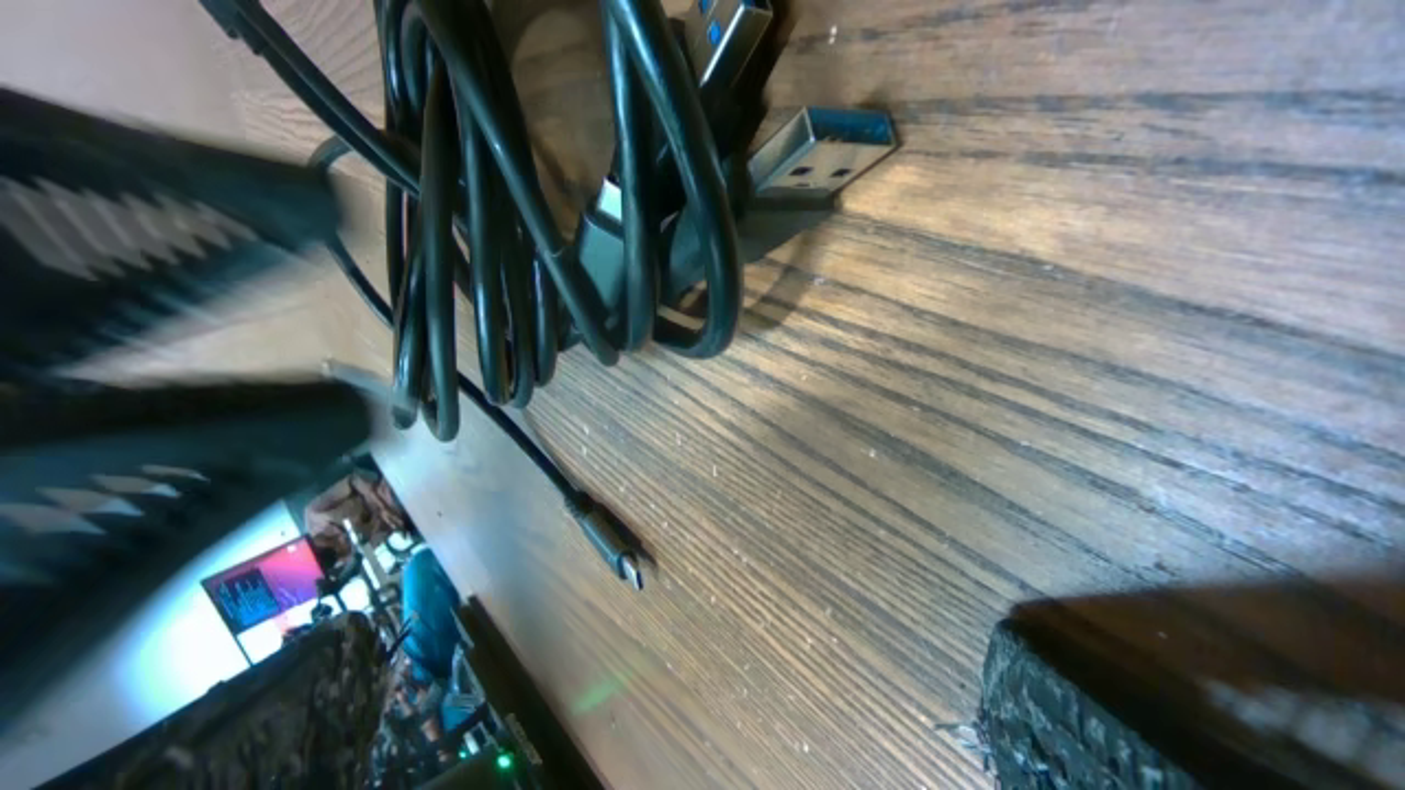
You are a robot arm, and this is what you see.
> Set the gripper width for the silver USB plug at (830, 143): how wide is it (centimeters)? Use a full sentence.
Side to side, the width of the silver USB plug at (830, 143) is about 1.5 cm.
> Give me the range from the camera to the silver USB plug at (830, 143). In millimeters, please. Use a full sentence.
From the lens, the silver USB plug at (830, 143) is about 78 mm away.
